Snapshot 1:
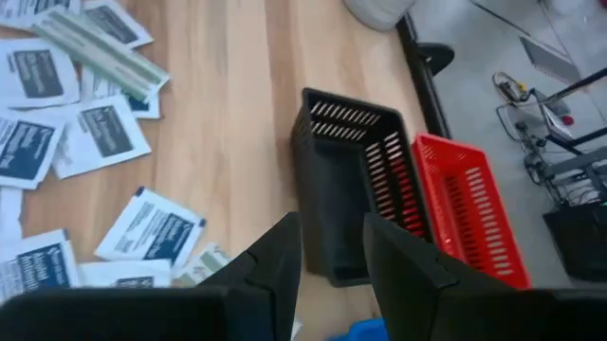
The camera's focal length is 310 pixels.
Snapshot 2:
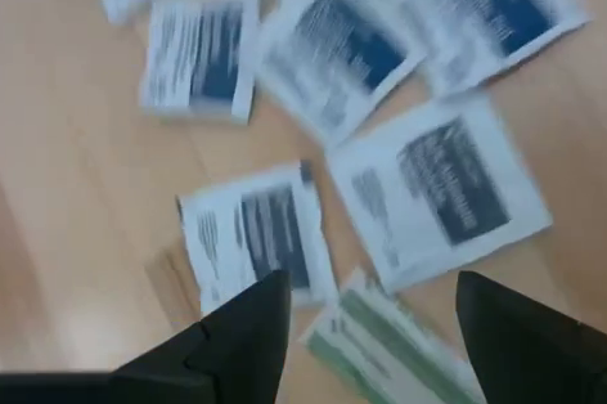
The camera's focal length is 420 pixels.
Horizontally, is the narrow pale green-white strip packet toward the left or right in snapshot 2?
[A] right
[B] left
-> A
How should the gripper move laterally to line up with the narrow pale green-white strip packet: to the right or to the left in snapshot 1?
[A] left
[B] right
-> A
